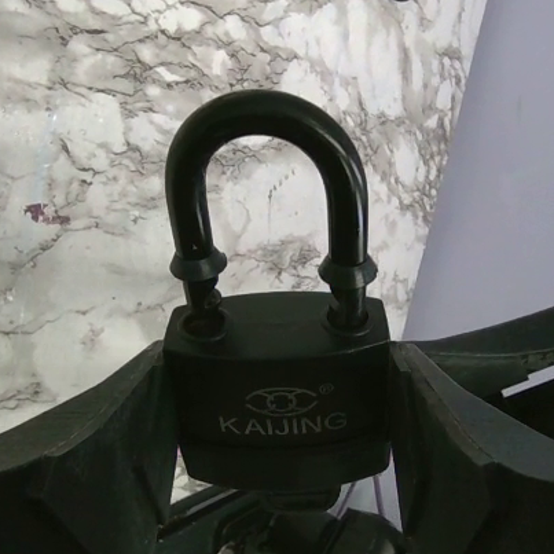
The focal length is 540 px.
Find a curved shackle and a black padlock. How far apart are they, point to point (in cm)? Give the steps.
Curved shackle: at (234, 116), depth ~ 9.9 cm
Black padlock: at (277, 374), depth ~ 12.0 cm
Difference across the image ~ 5.2 cm
Depth difference = 12.0 - 9.9 = 2.1 cm
Total distance = sqrt(difference across the image**2 + depth difference**2) = sqrt(5.2**2 + 2.1**2) = 5.6 cm
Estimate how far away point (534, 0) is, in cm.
73.2
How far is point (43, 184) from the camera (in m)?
0.261
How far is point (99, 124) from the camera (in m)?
0.279
